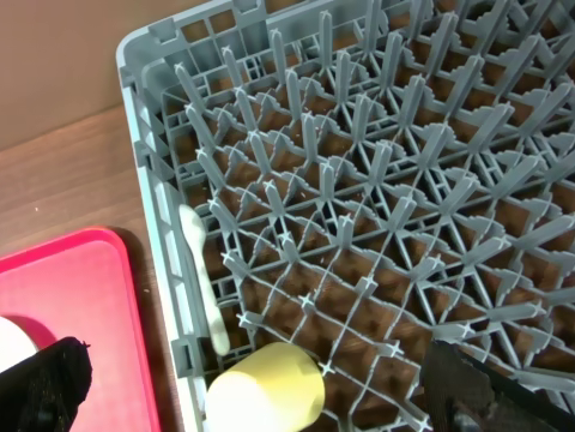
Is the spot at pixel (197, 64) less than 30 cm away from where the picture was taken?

No.

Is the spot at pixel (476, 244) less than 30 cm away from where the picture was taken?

No.

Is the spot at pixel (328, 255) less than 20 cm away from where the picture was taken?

No.

